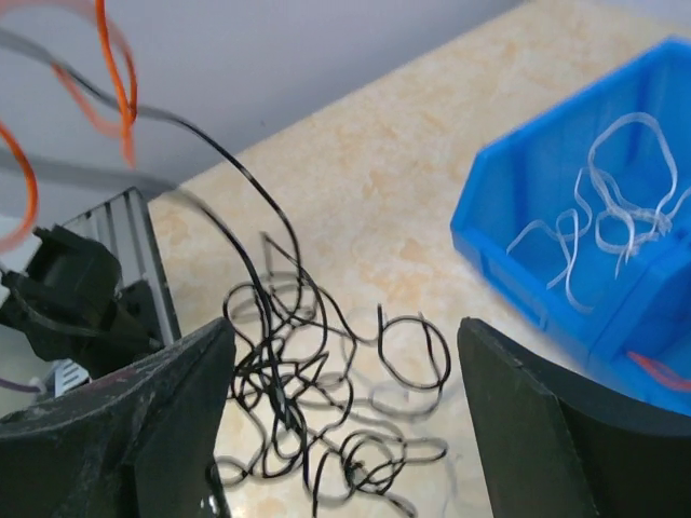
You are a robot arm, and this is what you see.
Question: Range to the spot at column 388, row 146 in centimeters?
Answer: Looks like 58.5 centimetres.

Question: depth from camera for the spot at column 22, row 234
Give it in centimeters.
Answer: I'd say 36.5 centimetres.

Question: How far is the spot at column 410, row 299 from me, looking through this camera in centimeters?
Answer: Estimated at 42.5 centimetres.

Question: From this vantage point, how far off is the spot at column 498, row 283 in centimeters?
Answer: The camera is 37.3 centimetres from the spot at column 498, row 283.

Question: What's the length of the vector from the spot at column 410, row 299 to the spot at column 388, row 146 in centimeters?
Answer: It's about 23.9 centimetres.

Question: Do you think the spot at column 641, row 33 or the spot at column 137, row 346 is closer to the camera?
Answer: Going with the spot at column 137, row 346.

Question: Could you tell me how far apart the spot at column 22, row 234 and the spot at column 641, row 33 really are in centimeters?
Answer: Close to 72.0 centimetres.

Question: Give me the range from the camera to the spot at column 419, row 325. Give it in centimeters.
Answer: Somewhere near 40.4 centimetres.

